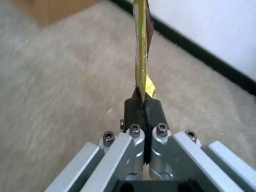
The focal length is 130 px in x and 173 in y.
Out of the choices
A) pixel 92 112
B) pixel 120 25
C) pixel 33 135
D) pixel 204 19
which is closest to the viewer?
pixel 33 135

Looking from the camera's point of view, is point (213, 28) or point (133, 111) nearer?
point (133, 111)

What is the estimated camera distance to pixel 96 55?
1.115 ft

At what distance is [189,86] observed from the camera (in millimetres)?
421

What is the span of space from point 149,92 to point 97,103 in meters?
0.147

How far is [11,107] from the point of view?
0.215 m

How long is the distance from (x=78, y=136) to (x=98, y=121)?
0.042 metres

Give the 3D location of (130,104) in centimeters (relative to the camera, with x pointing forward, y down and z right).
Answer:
(12.1, 0.6, 0.2)

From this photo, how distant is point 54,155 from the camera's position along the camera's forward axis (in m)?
0.193

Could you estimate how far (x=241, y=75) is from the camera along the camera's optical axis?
58.3cm

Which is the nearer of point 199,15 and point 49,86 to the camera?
point 49,86

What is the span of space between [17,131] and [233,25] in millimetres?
770

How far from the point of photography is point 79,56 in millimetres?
320

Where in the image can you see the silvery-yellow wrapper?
(141, 50)

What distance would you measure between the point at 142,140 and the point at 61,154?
15.9 centimetres

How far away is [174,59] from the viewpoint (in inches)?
19.28

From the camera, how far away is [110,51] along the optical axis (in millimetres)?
367

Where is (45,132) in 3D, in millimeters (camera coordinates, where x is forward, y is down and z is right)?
(208, 44, -133)
